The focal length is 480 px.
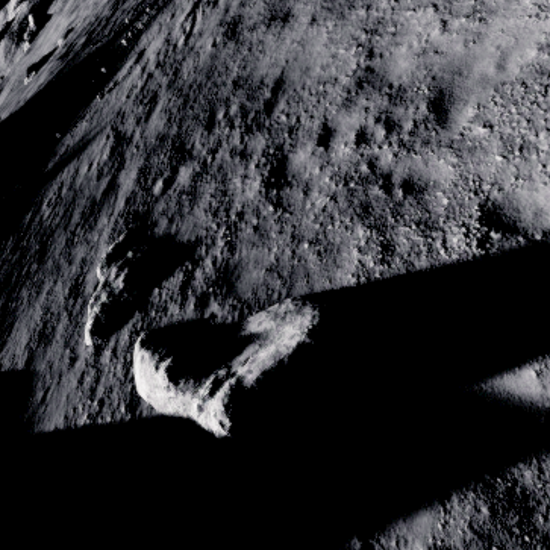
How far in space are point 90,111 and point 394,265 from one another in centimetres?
1717

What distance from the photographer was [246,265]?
777 cm

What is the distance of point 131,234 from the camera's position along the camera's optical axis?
35.3 ft

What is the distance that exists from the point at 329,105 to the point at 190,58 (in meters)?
8.03

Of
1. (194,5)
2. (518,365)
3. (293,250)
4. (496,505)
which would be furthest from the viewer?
(194,5)

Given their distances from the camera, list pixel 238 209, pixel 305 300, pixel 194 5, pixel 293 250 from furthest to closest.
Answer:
pixel 194 5, pixel 238 209, pixel 293 250, pixel 305 300

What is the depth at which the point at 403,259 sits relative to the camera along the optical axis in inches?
238

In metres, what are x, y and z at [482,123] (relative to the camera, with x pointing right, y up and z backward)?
(2.53, 1.89, -6.38)

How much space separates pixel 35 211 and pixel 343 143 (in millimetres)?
13063

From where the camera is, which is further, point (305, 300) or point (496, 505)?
point (305, 300)

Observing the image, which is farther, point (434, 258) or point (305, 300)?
point (305, 300)

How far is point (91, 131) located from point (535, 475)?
1749 centimetres

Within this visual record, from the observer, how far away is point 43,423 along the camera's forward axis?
892cm

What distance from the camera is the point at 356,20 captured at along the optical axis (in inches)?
379

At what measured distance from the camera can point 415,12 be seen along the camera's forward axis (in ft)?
27.8

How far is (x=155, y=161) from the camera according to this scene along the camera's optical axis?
12.3m

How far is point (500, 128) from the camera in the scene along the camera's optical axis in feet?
20.2

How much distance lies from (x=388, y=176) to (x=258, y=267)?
2.30 metres

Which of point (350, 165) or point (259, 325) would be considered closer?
point (259, 325)

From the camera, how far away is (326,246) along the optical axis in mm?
6933

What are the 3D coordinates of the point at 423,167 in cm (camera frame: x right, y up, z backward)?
(190, 142, -664)

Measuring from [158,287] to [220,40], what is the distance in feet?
28.3

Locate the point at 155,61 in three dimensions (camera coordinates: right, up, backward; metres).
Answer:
(-4.42, 7.79, -17.20)
